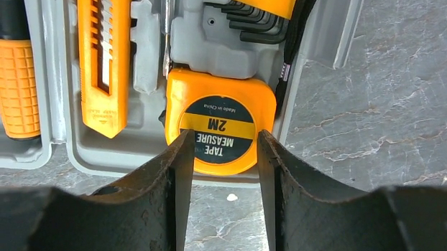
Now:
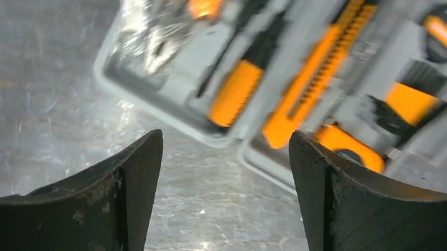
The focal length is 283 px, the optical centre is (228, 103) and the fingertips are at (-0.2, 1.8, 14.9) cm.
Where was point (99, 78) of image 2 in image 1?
out of view
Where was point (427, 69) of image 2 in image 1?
out of view
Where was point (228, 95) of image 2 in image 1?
[0, 96]
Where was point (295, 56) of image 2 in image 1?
out of view
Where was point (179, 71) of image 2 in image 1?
out of view
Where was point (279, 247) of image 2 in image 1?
[221, 239]
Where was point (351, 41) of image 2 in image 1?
out of view
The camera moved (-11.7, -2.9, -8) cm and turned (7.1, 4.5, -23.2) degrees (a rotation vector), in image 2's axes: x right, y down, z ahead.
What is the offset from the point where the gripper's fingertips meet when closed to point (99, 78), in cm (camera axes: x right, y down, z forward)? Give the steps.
Same point in image 1: out of view, so can't triangulate
Estimated depth: about 21.3 cm
Right of the camera = (x - centre x) * depth / focal length = (99 - 228) * 21.3 / 283 = -9.7 cm
Down from the camera = (y - centre y) * depth / focal length = (78 - 103) * 21.3 / 283 = -1.9 cm
From the fingertips = (right, down, depth) - fingertips = (-9.7, -1.9, 21.3) - (-0.2, 1.8, 14.9) = (-9.5, -3.7, 6.4) cm
Would closing now pinch that exact spot? no
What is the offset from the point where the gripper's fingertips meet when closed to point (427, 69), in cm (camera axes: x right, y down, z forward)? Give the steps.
Same point in image 1: out of view, so can't triangulate
Estimated depth: about 22.0 cm
Right of the camera: about 15.7 cm
Down from the camera: about -2.7 cm
From the fingertips = (right, down, depth) - fingertips = (15.7, -2.7, 22.0) - (-0.2, 1.8, 14.9) = (15.9, -4.5, 7.1) cm
Would closing now pinch that exact spot? no
